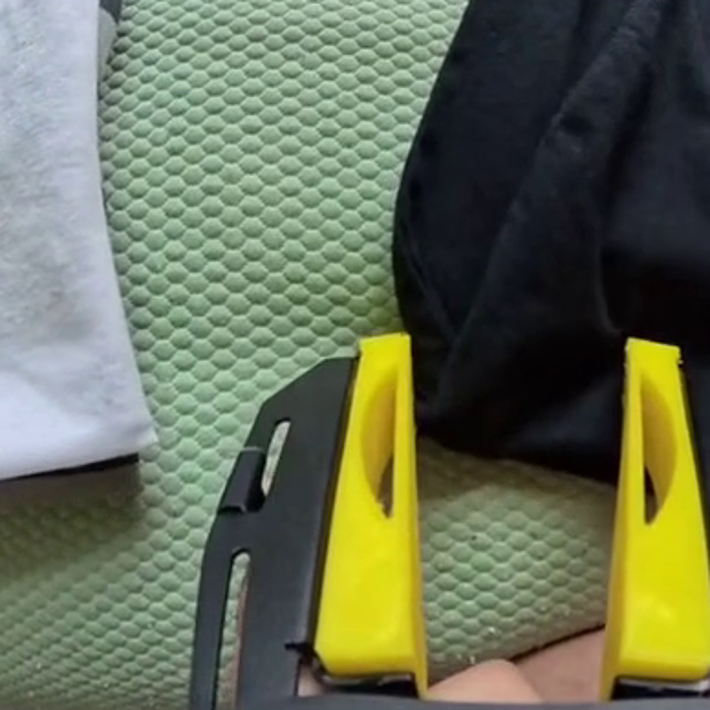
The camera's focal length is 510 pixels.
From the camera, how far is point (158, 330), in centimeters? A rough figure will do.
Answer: Maybe 17 centimeters.
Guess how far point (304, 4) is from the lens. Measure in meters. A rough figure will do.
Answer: Looks like 0.17 meters.
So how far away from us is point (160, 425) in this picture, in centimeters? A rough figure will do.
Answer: I'd estimate 16 centimeters.
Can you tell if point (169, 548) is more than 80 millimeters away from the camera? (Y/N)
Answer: Y.
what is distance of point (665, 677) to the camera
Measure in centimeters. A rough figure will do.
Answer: About 5 centimeters from the camera.
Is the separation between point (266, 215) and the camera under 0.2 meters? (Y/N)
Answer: Y.
